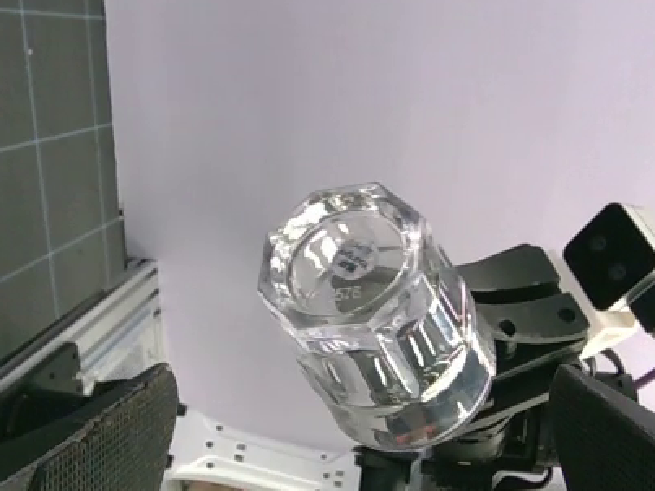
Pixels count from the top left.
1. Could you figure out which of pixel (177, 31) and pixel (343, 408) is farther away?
pixel (177, 31)
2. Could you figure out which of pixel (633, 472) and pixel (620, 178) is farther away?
pixel (620, 178)
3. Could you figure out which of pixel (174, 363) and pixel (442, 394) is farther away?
pixel (174, 363)
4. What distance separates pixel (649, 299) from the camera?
28.4cm
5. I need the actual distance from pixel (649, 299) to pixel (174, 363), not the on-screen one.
75.2cm
